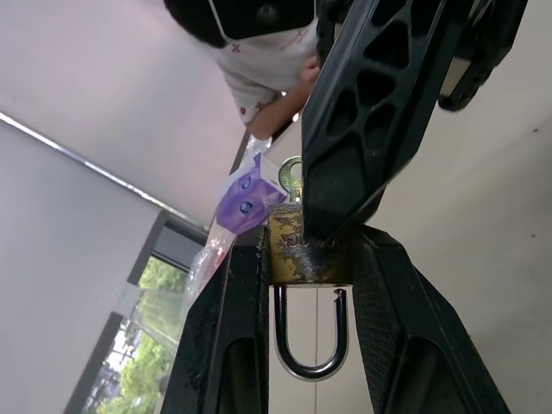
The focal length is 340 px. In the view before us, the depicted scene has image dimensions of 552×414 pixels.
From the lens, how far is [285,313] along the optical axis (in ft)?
0.316

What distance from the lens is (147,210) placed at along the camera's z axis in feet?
3.511

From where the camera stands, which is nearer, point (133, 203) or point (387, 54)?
point (387, 54)

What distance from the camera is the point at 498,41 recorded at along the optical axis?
9.7 centimetres

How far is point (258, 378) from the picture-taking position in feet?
0.205

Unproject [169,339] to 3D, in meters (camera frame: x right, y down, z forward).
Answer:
(-0.172, 0.213, 0.548)

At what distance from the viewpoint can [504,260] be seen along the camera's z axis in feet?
0.661

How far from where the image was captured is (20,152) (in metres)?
0.896

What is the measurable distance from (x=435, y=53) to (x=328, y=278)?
58 millimetres

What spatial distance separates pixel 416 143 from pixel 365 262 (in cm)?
2.9

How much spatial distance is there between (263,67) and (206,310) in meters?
0.885

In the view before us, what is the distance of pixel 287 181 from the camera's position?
0.402 ft

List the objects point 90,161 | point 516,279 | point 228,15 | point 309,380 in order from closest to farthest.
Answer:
point 309,380 → point 228,15 → point 516,279 → point 90,161

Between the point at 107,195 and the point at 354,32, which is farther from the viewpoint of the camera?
the point at 107,195

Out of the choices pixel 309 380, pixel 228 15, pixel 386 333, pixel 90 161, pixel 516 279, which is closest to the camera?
pixel 386 333

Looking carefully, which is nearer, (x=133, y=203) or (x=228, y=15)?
(x=228, y=15)

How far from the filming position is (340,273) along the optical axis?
0.090 m

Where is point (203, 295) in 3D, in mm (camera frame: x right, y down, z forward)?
(-15, 18, 69)

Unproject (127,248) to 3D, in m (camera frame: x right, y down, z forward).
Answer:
(-0.435, 0.119, 0.992)

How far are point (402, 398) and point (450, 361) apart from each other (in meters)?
0.015

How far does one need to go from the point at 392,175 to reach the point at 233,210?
19.14 inches

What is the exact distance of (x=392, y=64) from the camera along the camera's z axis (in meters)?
0.071

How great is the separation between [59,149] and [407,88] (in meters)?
1.102
